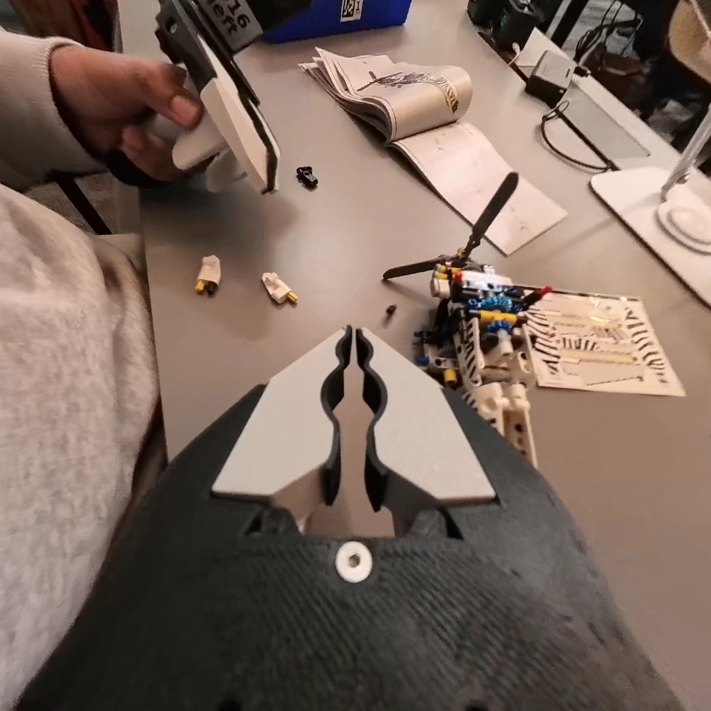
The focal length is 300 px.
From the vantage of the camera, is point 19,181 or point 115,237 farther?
point 115,237

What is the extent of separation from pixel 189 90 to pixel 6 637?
0.28 metres

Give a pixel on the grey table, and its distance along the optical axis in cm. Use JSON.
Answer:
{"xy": [346, 238], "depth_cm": 27.9}

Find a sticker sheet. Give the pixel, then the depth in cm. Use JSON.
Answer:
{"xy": [596, 346], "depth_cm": 27.1}

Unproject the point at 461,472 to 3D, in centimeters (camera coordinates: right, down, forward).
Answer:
(2.4, 2.7, 6.9)

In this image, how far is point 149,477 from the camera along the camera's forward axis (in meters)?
0.18

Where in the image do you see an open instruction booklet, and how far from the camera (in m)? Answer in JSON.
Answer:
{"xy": [442, 127], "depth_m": 0.373}

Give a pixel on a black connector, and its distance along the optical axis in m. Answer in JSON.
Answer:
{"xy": [307, 177], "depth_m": 0.295}

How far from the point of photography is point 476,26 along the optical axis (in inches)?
22.48

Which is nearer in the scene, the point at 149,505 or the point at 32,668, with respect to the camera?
the point at 149,505

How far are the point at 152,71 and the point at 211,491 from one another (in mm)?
256

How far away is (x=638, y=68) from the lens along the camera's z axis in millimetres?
1839

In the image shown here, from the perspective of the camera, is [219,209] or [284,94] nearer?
[219,209]

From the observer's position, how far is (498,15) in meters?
0.55

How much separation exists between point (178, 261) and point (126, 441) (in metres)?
0.14

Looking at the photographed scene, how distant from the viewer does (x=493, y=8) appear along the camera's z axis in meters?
0.55

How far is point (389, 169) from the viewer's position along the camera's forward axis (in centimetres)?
33.4

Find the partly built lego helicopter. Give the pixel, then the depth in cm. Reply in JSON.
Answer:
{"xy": [477, 331], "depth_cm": 18.0}

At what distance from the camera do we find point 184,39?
0.17 metres

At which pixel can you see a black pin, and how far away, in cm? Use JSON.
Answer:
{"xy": [390, 311], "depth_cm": 24.7}

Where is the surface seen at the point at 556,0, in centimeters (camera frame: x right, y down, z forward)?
(33.4, -59.1, 49.6)

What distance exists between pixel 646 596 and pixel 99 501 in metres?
0.32

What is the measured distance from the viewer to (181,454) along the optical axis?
72 millimetres
